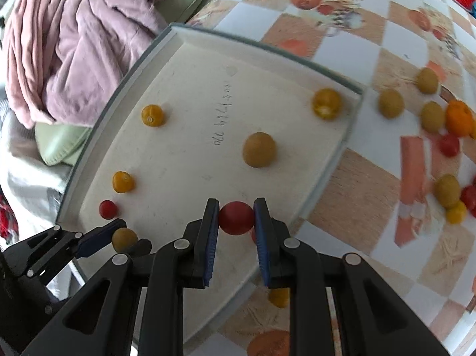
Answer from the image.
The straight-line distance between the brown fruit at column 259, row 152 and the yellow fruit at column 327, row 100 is 6.5 centimeters.
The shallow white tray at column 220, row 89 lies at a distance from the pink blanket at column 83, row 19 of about 48.4 centimeters.
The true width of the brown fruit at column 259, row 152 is 2.4 centimeters.
